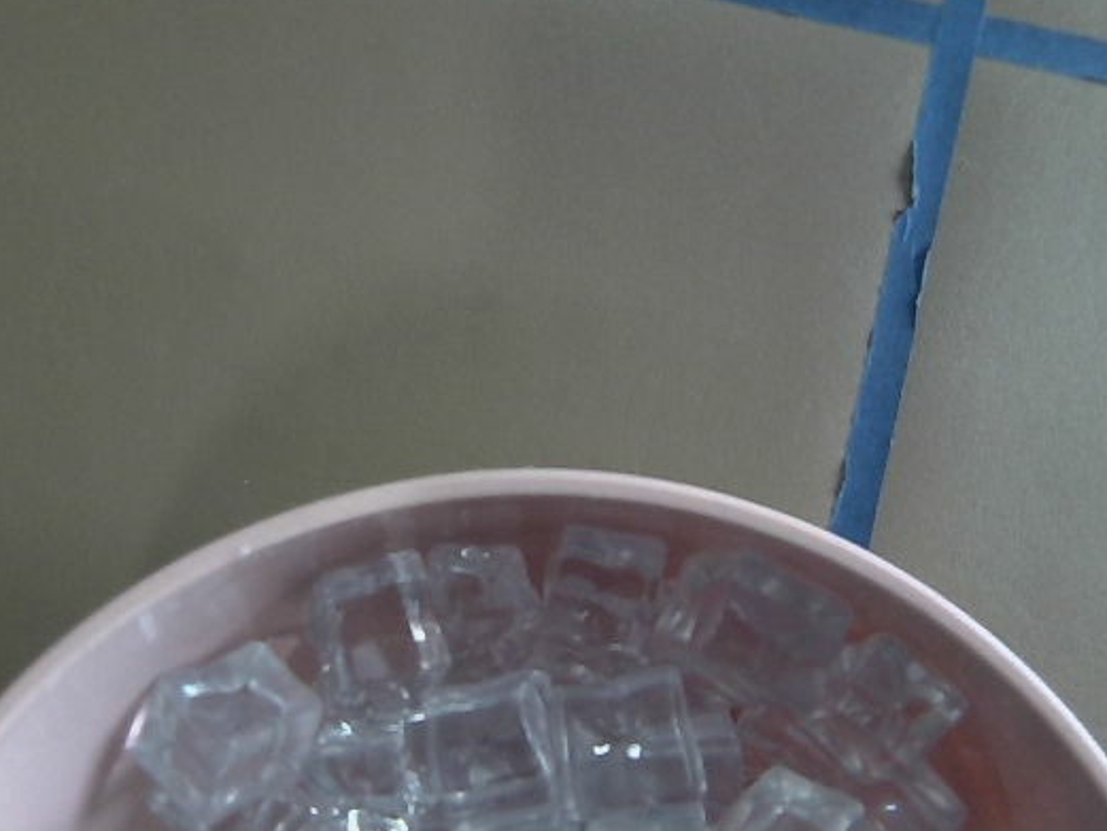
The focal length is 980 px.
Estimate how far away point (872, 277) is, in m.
0.237
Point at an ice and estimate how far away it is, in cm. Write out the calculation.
Location: (230, 725)
Endpoints: (191, 667), (262, 798)
Size in the image = √((262 - 191)² + (798 - 667)²) = 149 px
Actual size ≈ 2.7 cm
Distance = focal length · actual size / size in the image = 980 · 2.7 / 149 = 17.8 cm
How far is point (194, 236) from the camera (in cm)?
23.6
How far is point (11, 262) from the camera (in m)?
0.235
